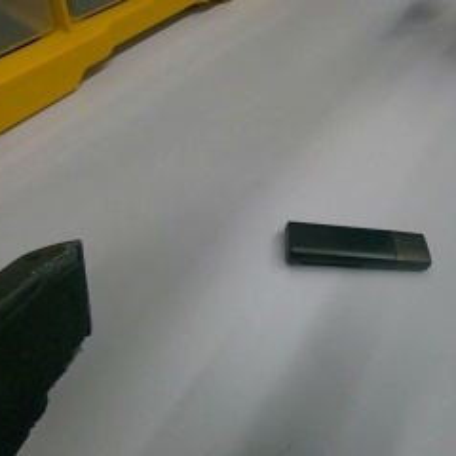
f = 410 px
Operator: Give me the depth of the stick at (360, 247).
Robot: 172 mm.
